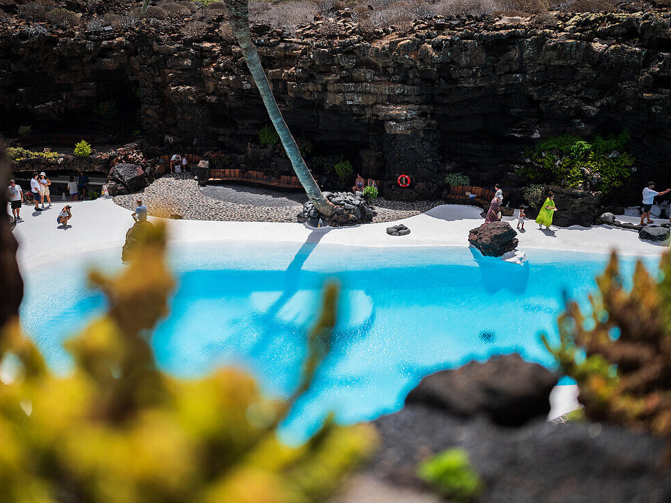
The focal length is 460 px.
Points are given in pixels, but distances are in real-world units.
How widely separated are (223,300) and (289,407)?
36.3 feet

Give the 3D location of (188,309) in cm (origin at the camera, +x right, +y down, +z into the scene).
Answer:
(-398, 157, 1253)

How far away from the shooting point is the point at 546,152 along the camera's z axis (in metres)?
18.3

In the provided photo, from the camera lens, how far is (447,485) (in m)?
3.99

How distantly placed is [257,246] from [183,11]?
17038mm

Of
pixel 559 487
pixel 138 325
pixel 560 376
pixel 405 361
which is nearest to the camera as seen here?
pixel 138 325

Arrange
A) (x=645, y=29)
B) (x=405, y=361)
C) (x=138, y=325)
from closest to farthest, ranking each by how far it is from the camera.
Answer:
(x=138, y=325) < (x=405, y=361) < (x=645, y=29)

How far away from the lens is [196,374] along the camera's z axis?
2.42 meters

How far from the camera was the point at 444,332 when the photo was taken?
38.1 ft

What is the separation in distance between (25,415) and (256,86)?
2006 centimetres

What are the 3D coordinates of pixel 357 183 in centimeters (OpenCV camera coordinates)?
(95, -288, 1968)

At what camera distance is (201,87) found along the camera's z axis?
2204 cm

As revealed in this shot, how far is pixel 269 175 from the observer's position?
21264mm

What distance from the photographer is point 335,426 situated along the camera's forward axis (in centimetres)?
259

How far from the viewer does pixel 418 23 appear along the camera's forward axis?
18.3m

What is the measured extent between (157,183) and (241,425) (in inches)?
833

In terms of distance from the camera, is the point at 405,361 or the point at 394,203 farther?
the point at 394,203

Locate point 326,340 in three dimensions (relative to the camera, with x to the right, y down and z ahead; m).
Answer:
(-0.04, 0.44, 2.28)

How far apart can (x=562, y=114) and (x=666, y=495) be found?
17.2m

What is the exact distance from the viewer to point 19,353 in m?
2.50

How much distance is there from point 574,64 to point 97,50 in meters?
21.6

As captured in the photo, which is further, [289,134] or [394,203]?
[394,203]

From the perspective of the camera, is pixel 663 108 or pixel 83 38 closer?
pixel 663 108
